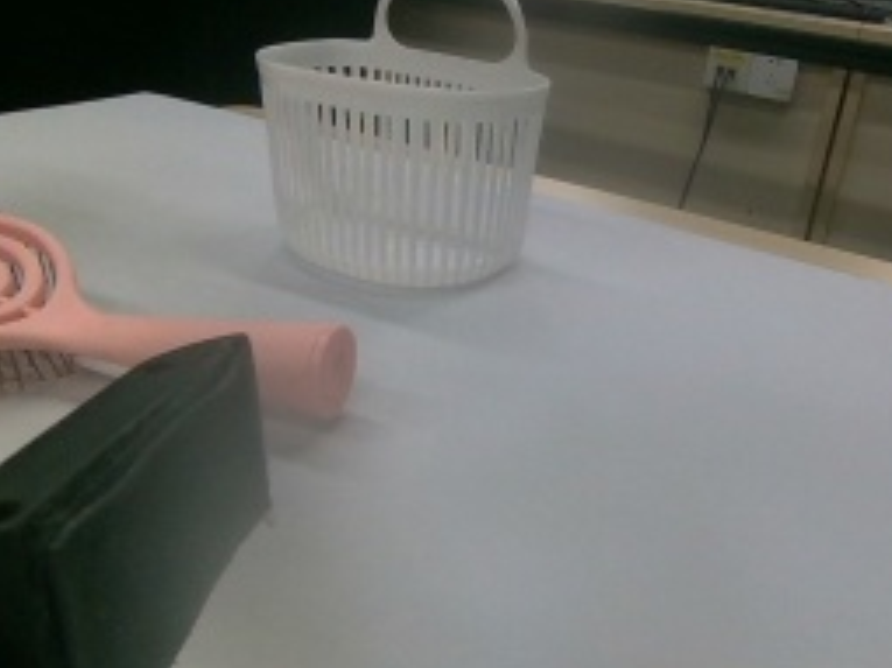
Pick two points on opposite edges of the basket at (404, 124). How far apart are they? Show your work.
Real span ≈ 12.6 cm
Edges: (271, 144), (542, 109)
Span in the image = sqrt((542 - 271)^2 + (144 - 109)^2) = 273 px
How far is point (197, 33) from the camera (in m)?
1.267
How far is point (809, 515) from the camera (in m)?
0.240
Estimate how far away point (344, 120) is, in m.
0.319
